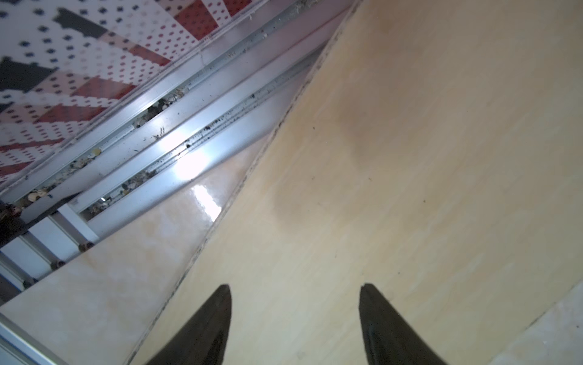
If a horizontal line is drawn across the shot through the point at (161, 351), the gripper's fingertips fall above it.
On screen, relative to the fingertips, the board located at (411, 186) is higher.
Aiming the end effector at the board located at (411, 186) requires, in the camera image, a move up.
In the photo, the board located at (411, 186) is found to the right of the gripper.
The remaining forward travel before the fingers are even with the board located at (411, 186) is 0.072 meters.
